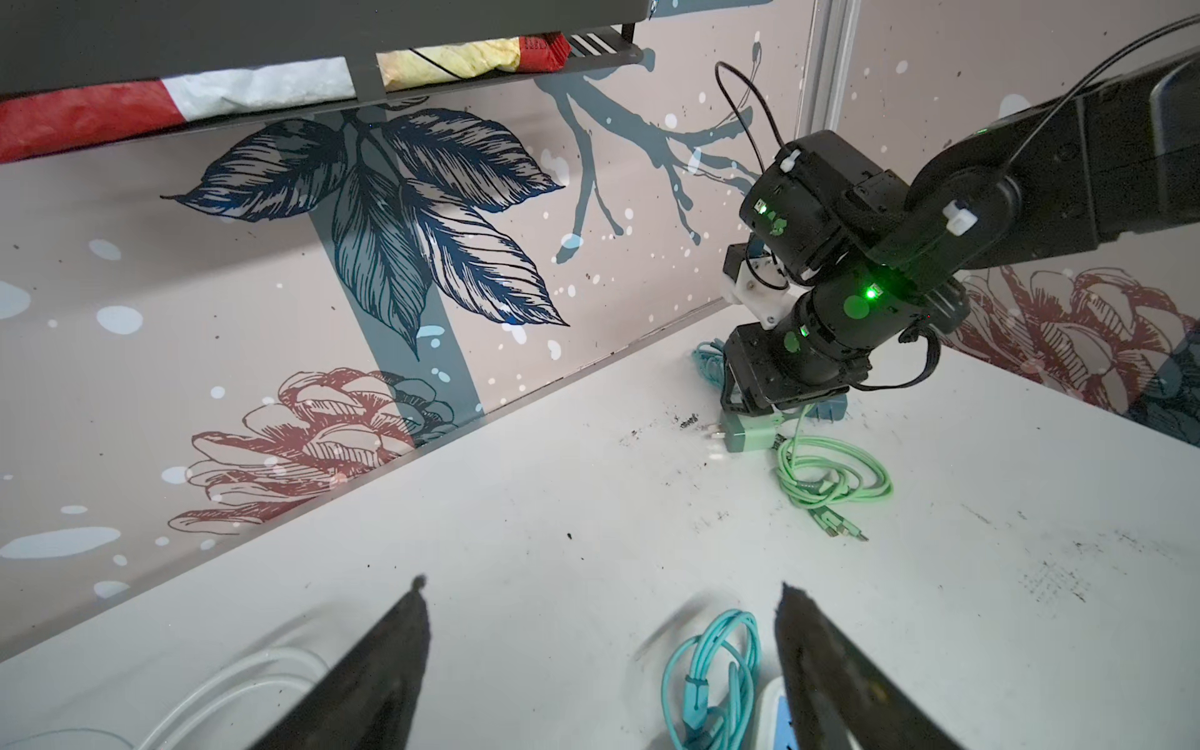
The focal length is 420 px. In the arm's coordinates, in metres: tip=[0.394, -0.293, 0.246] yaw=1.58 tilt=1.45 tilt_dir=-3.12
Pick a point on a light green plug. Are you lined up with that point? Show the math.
Light green plug: pixel (747, 432)
Spot straight below the gripper: below the picture
Offset right in the picture ~ 0.133 m
Offset up in the picture ~ 0.258 m
Picture right, in the arm's axes = (cos(yaw), sin(yaw)) = (cos(1.58), sin(1.58)) = (-0.009, 1.000)
Picture up, in the arm's axes = (-sin(yaw), cos(yaw)) = (-1.000, -0.009)
Move = offset right * picture right + offset up * picture up = 0.133 * (-0.009, 1.000) + 0.258 * (-1.000, -0.009) = (-0.259, 0.131) m
Target = tip + move = (0.394, -0.293) + (-0.259, 0.131) = (0.135, -0.162) m
Length of the move = sqrt((-0.259)**2 + 0.131**2) = 0.290 m
Lined up (within 0.02 m)? 0.290 >= 0.02, so no
